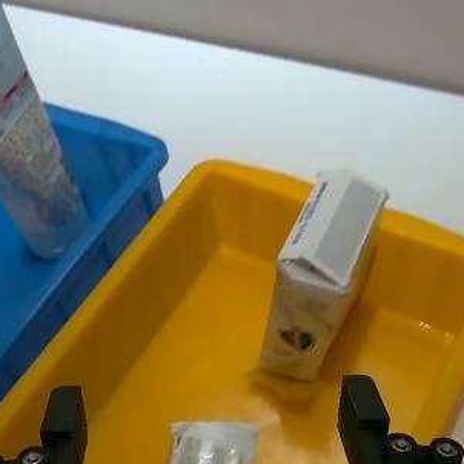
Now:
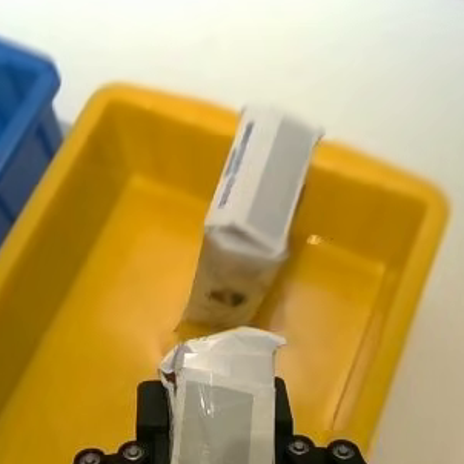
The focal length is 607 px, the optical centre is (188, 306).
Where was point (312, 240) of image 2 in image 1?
[382, 312]
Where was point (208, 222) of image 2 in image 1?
[280, 256]
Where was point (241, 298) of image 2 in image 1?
[309, 340]
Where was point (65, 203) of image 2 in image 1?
[160, 252]
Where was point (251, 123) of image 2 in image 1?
[325, 183]
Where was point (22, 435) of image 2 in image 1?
[96, 458]
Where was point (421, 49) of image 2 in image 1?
out of view
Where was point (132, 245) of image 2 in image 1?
[216, 303]
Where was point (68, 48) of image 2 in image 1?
[178, 144]
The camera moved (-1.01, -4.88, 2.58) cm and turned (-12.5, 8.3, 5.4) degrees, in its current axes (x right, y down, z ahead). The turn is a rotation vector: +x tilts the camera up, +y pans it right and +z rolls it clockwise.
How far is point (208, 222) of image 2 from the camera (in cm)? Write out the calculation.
Match in image 1: (280, 256)
Lens distortion: small
Corrected for the turn = (280, 256) rotated by (12.5, -8.3, -5.4) degrees = (182, 115)
Shift in y = 115 - 222 = -107 px
Pixels from centre = 115 - 306 = -191 px
Depth = (focal length × move down - pixels from centre × move ahead) / shift = (607 × (-4.88) - (-191) × 2.58) / (-107) = (-2962.16 - (-492.78)) / (-107) = -2469.38 / (-107) = 23.1 cm
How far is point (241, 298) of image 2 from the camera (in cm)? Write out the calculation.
Match in image 1: (309, 340)
Lens distortion: small
Corrected for the turn = (309, 340) rotated by (12.5, -8.3, -5.4) degrees = (217, 200)
Shift in y = 200 - 298 = -98 px
Pixels from centre = 200 - 306 = -106 px
Depth = (focal length × move down - pixels from centre × move ahead) / shift = (607 × (-4.88) - (-106) × 2.58) / (-98) = (-2962.16 - (-273.48)) / (-98) = -2688.68 / (-98) = 27.4 cm
